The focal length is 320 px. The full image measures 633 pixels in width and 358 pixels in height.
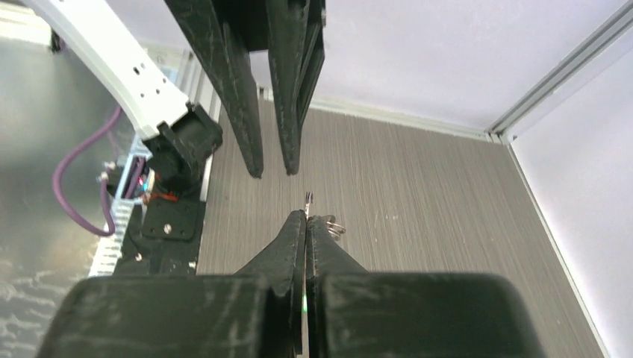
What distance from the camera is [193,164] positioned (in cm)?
39.6

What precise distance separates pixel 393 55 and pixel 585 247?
1.823 ft

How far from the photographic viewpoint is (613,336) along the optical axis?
580 mm

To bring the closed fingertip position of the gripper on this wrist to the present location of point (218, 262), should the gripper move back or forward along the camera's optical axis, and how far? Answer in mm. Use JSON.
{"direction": "forward", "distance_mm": 312}

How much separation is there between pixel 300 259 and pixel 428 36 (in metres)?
0.683

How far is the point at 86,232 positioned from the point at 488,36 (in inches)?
31.07

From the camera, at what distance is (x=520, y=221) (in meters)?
0.686

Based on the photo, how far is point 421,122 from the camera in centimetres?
79.7

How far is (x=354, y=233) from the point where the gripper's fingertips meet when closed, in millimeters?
415

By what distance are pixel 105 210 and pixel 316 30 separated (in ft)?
1.287

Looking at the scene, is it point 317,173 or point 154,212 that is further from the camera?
point 317,173

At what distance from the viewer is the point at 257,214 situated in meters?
0.519

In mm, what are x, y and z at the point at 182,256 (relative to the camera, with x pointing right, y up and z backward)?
(-182, -103, -450)

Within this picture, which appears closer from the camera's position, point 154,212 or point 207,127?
point 207,127

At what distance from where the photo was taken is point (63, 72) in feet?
1.817

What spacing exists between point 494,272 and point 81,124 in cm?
75.8

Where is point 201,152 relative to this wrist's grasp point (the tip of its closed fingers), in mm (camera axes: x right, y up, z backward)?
(-136, 56, -257)

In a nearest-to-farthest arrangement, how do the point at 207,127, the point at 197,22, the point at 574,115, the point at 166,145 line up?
1. the point at 197,22
2. the point at 166,145
3. the point at 207,127
4. the point at 574,115

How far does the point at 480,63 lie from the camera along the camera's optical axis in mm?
706

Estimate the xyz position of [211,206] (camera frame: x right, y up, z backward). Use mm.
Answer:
(-157, -36, -504)

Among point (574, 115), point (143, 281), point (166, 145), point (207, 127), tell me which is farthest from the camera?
point (574, 115)

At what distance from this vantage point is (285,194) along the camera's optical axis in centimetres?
55.4

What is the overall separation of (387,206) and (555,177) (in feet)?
1.415

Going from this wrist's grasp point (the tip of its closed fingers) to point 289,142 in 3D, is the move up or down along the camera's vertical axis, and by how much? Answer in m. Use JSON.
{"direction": "up", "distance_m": 0.038}

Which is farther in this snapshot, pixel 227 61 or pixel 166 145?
pixel 166 145

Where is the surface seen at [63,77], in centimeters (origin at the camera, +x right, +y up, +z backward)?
(-42.8, 18.2, -54.9)

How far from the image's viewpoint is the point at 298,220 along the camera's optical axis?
13.3 centimetres
